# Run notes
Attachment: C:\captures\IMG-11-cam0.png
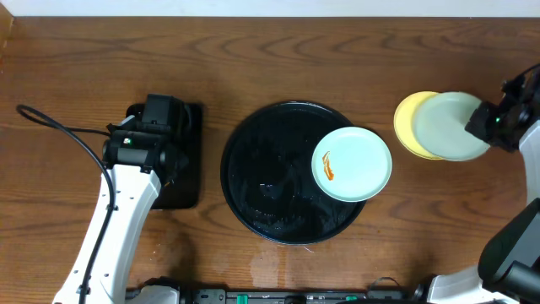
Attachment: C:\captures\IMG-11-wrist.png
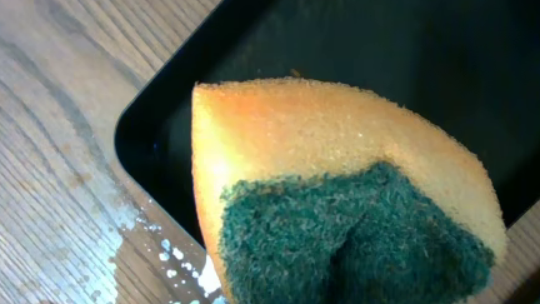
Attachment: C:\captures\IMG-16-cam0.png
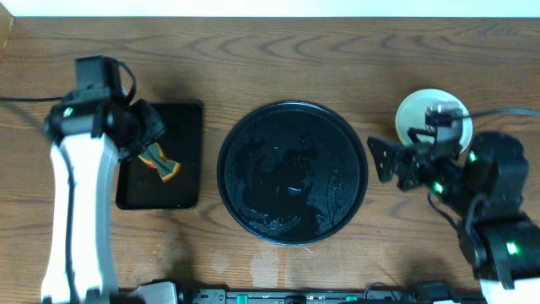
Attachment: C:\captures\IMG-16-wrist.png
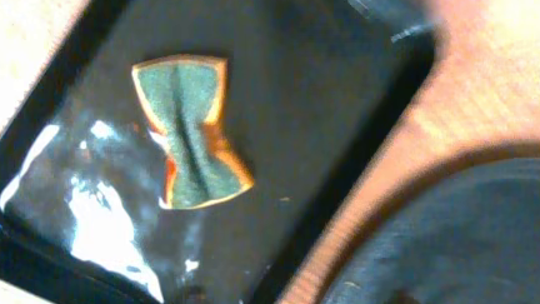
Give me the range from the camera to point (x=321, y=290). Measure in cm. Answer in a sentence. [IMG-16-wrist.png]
The z-distance from the camera to point (x=321, y=290) is 30.9 cm.
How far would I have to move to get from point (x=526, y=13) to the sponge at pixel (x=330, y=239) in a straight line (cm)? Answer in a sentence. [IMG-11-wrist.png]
The distance from point (x=526, y=13) to the sponge at pixel (x=330, y=239) is 23.2 cm.
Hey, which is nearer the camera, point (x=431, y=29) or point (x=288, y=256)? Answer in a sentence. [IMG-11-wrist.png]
Point (x=431, y=29) and point (x=288, y=256) differ in depth, and the closer of them is point (x=288, y=256).
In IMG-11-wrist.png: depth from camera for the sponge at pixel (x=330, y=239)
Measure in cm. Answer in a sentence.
The camera is separated from the sponge at pixel (x=330, y=239) by 6.2 cm.
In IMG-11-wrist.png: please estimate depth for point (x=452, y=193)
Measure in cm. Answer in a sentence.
Along the camera's viewing axis, point (x=452, y=193) is 6.6 cm out.
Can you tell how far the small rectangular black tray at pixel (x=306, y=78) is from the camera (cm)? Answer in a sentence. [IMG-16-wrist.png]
From where the picture was taken, the small rectangular black tray at pixel (x=306, y=78) is about 28.2 cm away.
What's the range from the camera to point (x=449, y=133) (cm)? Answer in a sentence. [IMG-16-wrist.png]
The estimated depth of point (x=449, y=133) from the camera is 30.8 cm.
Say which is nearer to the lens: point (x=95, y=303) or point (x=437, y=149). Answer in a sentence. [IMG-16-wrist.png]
Between point (x=95, y=303) and point (x=437, y=149), the lens is nearest to point (x=95, y=303).
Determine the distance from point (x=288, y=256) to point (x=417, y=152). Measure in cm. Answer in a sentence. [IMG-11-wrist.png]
Measured point to point, point (x=288, y=256) and point (x=417, y=152) are 2.8 cm apart.
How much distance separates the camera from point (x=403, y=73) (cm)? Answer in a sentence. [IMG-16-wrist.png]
The depth at point (x=403, y=73) is 28.7 cm.
